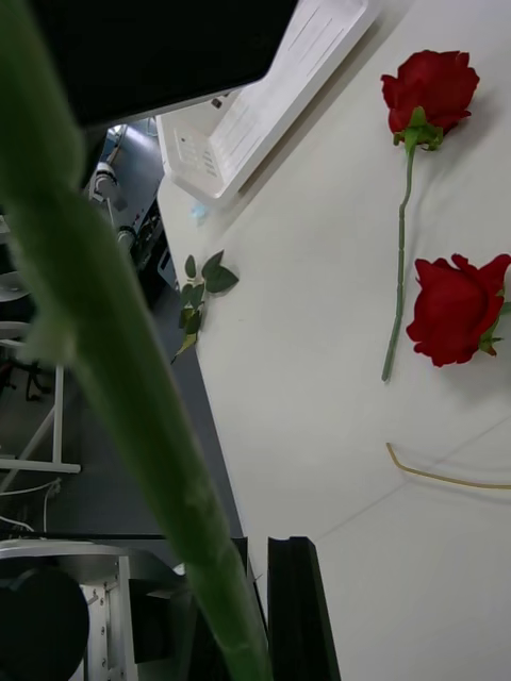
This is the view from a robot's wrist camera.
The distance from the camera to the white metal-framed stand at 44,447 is 3.156 m.
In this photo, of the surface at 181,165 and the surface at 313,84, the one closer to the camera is the surface at 313,84.
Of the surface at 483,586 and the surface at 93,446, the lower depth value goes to the surface at 483,586.
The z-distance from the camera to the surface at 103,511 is 2.384 m.
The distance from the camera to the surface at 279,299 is 0.554 m.
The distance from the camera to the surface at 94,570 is 0.495 m.
